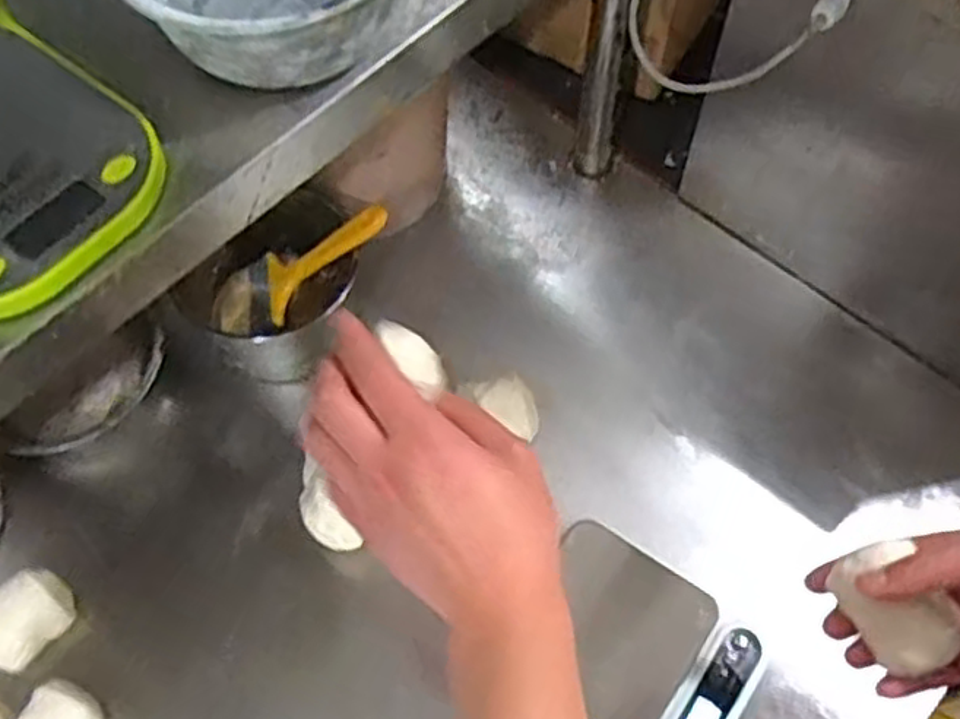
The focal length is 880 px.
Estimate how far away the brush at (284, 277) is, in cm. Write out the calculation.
Opposite edges: (213, 323), (387, 218)
True size across the line of sight ≈ 16.6 cm
Size in pixels = √((387 − 213)² + (323 − 218)²) = 203 px
Depth = focal length × true size / size in pixels = 880 × 16.6 / 203 = 72.0 cm
